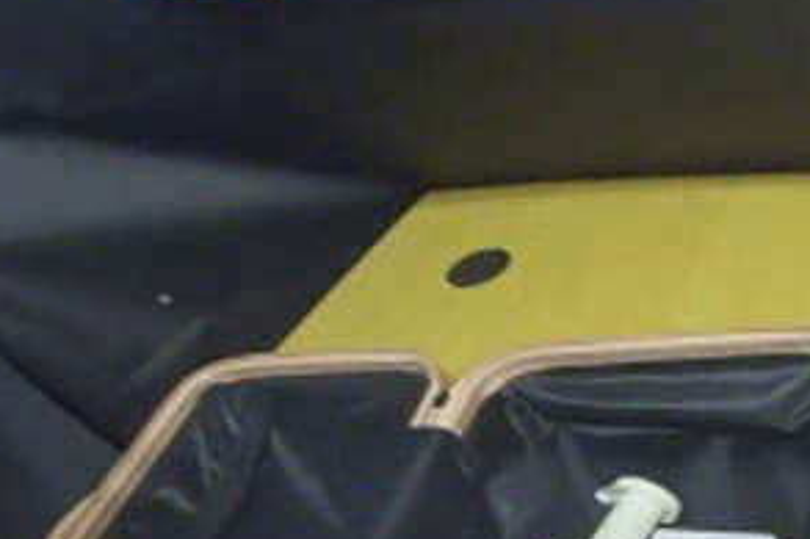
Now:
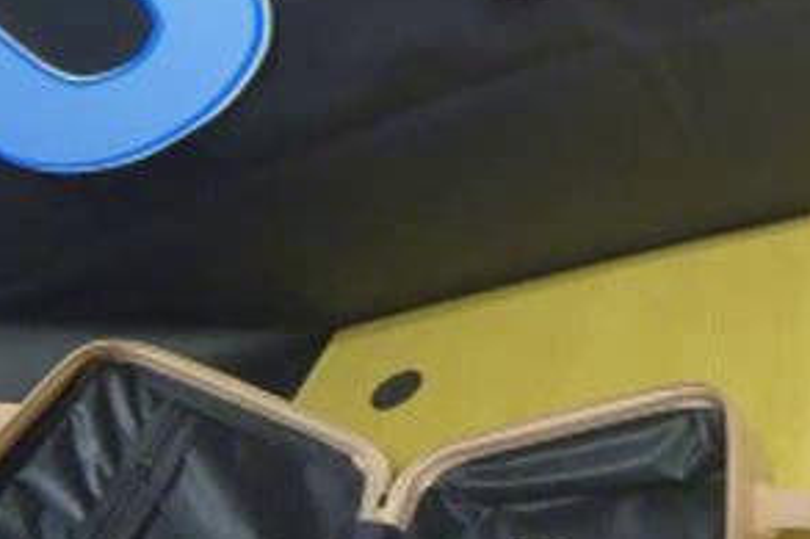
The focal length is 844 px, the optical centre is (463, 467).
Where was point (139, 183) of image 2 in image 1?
[254, 8]
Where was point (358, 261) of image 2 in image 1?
[470, 123]
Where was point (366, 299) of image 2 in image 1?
[467, 166]
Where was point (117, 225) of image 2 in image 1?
[216, 50]
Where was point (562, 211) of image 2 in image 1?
[723, 115]
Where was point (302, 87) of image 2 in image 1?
out of view
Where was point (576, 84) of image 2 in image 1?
out of view
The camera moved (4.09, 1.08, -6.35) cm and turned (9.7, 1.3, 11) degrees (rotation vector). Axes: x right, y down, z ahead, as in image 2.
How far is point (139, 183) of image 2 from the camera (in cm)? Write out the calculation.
Same point in image 1: (254, 8)
Lens distortion: too large to triangulate
Depth by eye: about 56.3 cm
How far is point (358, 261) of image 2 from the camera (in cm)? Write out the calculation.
Same point in image 1: (470, 123)
Lens distortion: too large to triangulate
Depth by eye: about 65.5 cm
